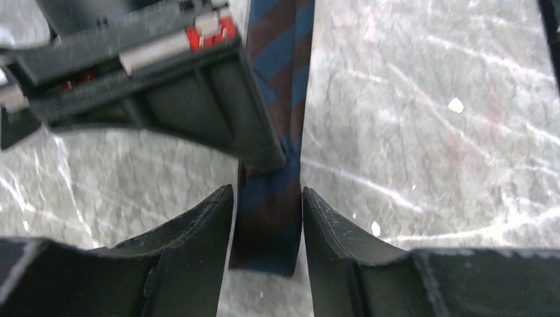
What distance separates the spot at pixel (268, 189) from the camera in inches?
Answer:
6.7
Not the pixel distance, the real one: how far is the spot at pixel (432, 154) from the spot at pixel (35, 147) in inches?
Answer:
11.1
Is the spot at pixel (259, 171) or is the spot at pixel (127, 25) the farther one from the camera?
Answer:
spot at pixel (259, 171)
